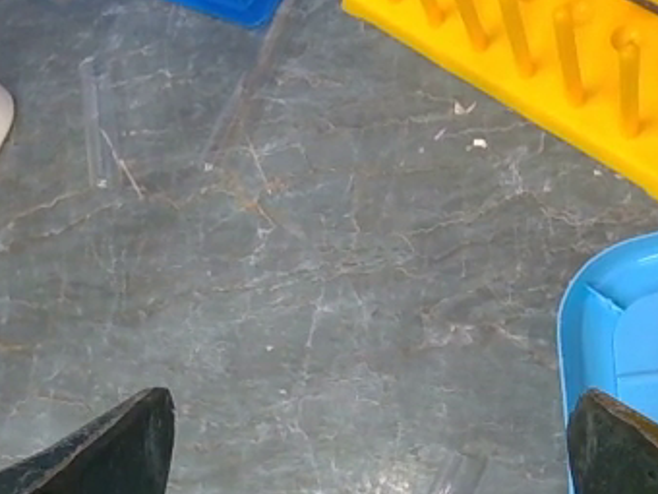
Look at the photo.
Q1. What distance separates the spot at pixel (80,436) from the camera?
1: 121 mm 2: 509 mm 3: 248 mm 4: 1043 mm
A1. 1

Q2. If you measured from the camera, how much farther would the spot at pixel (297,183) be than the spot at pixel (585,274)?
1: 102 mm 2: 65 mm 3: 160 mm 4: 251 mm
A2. 1

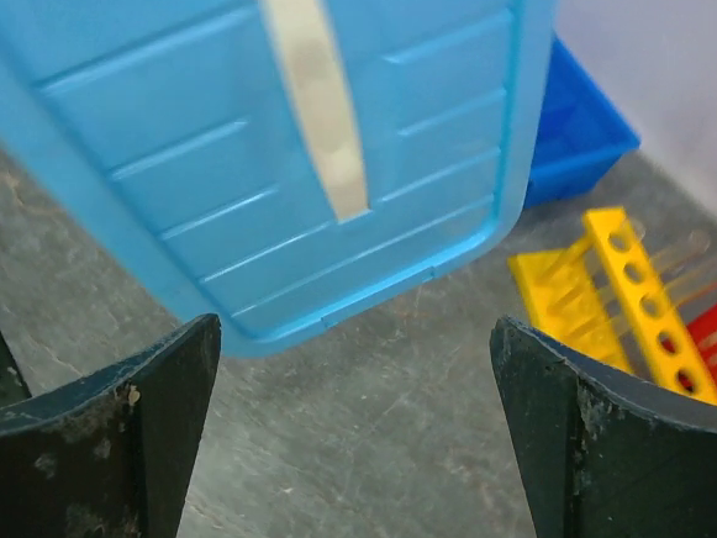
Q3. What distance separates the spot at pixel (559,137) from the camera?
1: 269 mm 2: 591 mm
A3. 2

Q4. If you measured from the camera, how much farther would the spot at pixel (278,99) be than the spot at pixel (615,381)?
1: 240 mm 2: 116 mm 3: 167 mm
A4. 2

